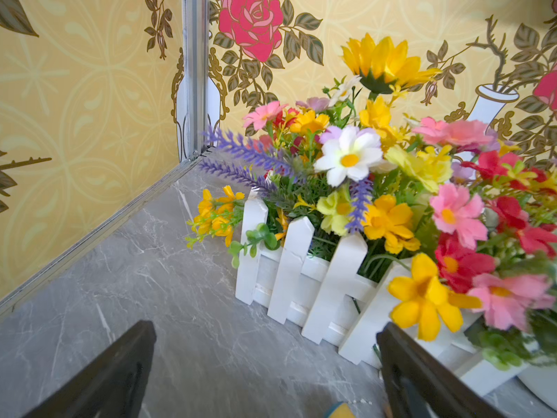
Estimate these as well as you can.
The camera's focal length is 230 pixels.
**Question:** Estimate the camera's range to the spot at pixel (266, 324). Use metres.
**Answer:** 0.226 m.

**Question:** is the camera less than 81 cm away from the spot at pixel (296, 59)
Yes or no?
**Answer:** Yes.

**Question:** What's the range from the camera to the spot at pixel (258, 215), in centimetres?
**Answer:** 17.4 cm.

